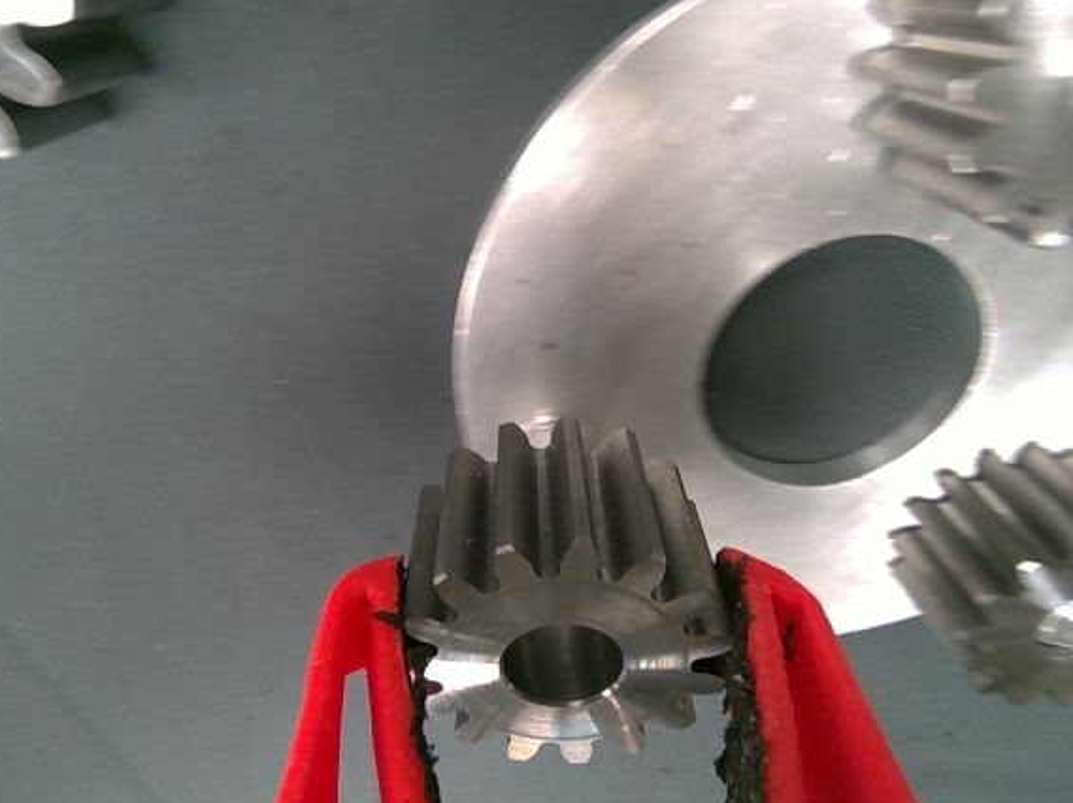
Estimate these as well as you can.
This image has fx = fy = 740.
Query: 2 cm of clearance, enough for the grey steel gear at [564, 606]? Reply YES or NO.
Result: NO
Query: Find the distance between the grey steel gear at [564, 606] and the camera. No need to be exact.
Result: roughly 8 cm
